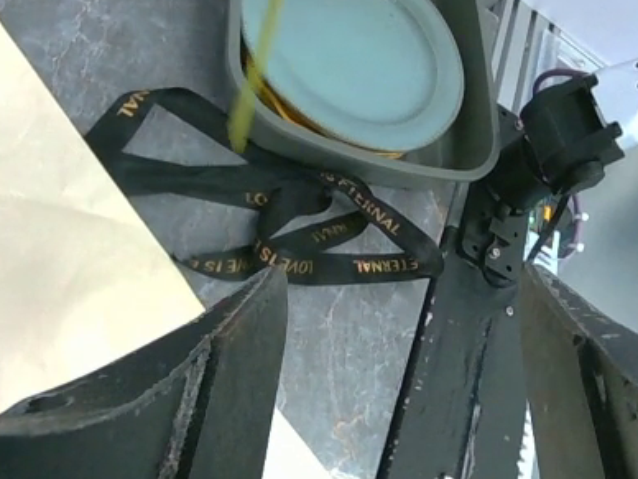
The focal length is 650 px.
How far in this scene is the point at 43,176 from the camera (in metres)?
0.446

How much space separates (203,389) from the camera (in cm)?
9.1

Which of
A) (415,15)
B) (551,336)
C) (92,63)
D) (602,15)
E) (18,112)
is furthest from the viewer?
(602,15)

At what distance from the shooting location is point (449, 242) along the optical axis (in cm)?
57.9

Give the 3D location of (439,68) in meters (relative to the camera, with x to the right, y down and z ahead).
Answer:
(0.116, -0.164, 0.599)

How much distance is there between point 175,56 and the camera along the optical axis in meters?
0.529

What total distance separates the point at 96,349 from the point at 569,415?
0.363 metres

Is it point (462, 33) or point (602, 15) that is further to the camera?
point (602, 15)

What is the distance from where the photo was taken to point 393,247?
1.803 ft

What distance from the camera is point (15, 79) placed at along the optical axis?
0.458 meters

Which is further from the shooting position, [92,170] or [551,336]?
[92,170]

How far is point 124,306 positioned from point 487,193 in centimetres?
34.2

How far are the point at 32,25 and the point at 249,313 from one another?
17.73 inches

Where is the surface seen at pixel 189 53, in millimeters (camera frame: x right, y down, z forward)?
(-104, -152, 536)

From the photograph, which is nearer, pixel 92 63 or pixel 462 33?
pixel 92 63

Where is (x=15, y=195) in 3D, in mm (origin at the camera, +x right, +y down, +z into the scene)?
(-190, -29, 435)

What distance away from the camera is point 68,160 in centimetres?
45.6

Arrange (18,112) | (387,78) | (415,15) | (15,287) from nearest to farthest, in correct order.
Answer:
(15,287), (18,112), (387,78), (415,15)

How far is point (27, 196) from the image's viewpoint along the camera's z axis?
0.437 m

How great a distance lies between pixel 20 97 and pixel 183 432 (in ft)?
1.418

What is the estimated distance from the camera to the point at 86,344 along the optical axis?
41.5cm

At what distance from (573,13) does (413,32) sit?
0.310 m

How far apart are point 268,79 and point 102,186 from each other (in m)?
0.144
